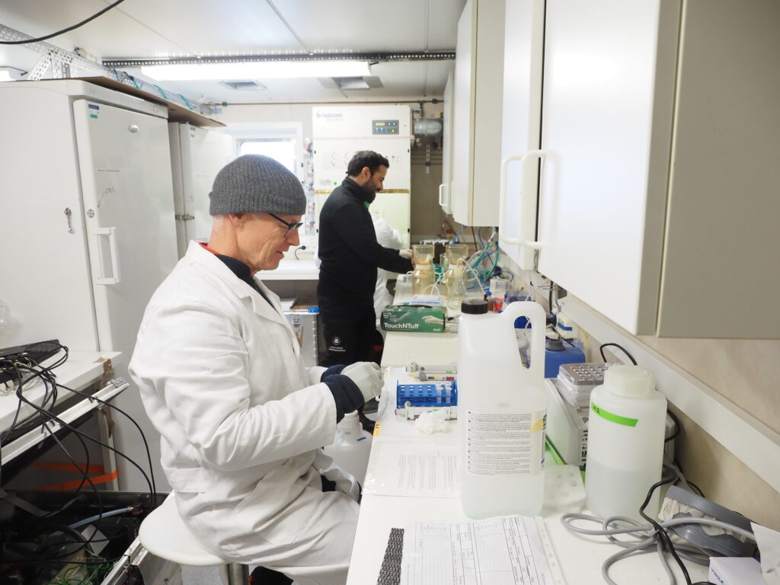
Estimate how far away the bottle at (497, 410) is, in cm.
92.3
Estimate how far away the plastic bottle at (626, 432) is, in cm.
93.5
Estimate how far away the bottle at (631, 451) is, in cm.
93.5
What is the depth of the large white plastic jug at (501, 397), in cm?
92.3
